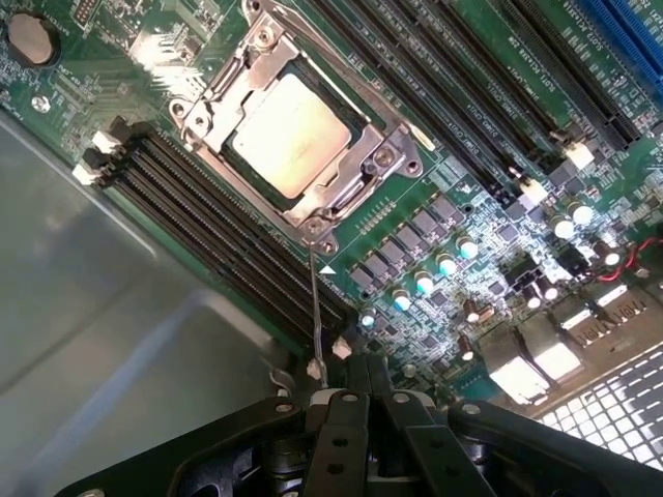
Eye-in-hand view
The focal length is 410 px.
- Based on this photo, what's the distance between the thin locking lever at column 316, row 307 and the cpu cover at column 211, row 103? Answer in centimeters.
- About 10.8 centimeters, straight-line.
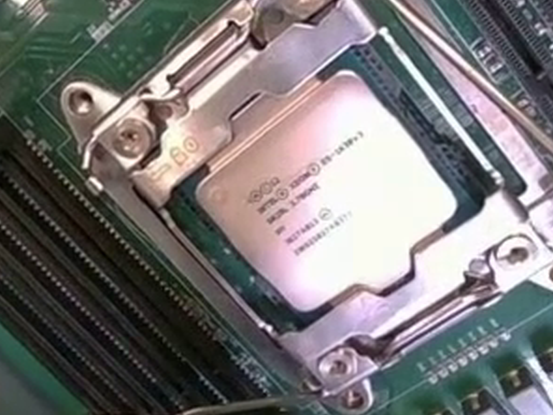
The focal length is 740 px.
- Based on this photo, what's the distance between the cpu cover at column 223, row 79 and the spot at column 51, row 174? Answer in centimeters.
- About 4.6 centimeters, straight-line.
